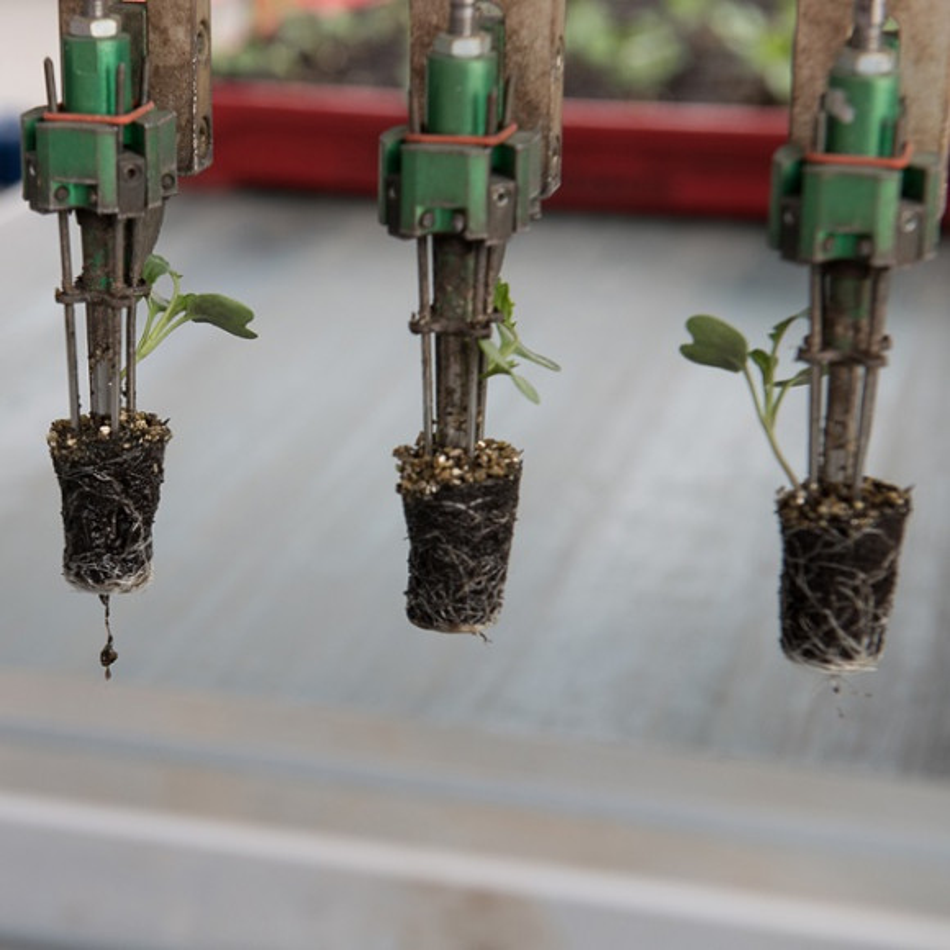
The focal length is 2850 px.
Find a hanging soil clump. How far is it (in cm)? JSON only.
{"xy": [459, 533], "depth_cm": 72.4}
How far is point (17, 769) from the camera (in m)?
0.718
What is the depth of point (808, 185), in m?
0.658
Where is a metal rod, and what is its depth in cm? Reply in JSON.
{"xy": [872, 372], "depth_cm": 68.6}
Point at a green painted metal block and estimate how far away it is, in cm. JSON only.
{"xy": [849, 213], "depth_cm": 65.6}
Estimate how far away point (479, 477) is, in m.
0.720
